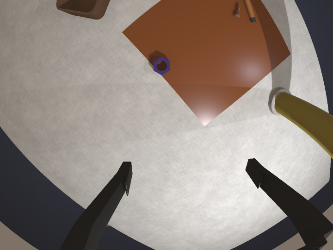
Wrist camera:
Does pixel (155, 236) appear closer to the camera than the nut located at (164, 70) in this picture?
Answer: nope
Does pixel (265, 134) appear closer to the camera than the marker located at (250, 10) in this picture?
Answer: nope
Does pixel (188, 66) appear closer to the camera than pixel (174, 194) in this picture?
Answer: yep
